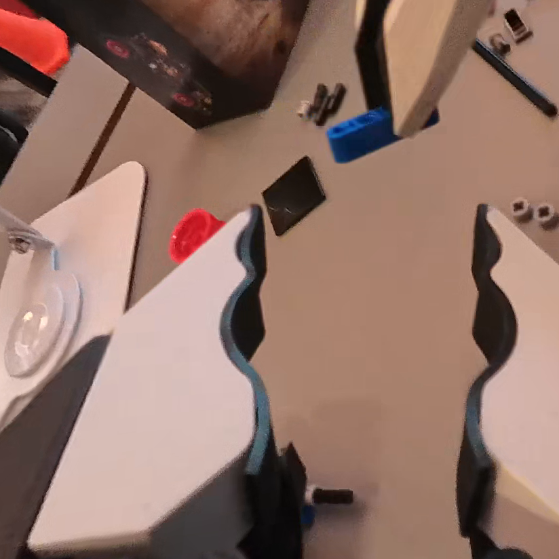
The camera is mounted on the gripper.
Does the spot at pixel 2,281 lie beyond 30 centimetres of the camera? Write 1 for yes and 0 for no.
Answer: 1
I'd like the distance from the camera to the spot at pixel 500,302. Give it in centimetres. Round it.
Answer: Estimated at 9 centimetres.
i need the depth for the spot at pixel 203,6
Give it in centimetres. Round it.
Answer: It's roughly 29 centimetres from the lens.
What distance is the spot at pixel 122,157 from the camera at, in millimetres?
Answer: About 427 millimetres from the camera.
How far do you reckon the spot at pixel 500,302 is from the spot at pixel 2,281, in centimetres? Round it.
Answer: Roughly 47 centimetres in a straight line.
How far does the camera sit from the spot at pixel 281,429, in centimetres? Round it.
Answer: The depth is 23 centimetres.
